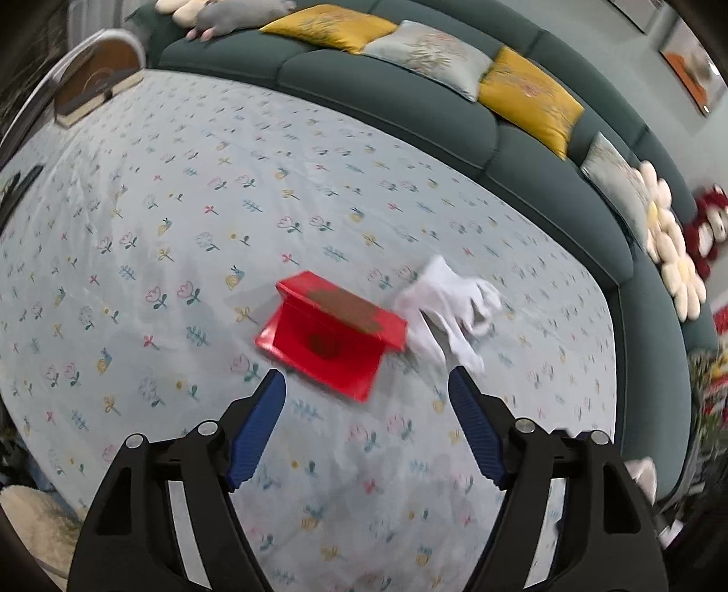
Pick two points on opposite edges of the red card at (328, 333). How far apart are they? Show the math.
Real size: about 8.6 cm
Endpoints: (278, 308), (380, 359)
Apparent size = sqrt((380 - 278)^2 + (359 - 308)^2) = 114 px
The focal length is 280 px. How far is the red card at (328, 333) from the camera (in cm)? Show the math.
Depth = focal length * real size / apparent size = 280 * 8.6 / 114 = 21.1 cm
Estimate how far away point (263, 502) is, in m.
0.14
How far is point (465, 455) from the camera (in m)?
0.19
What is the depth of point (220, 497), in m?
0.05
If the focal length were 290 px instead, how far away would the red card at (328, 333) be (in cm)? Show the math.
Depth = focal length * real size / apparent size = 290 * 8.6 / 114 = 21.9 cm
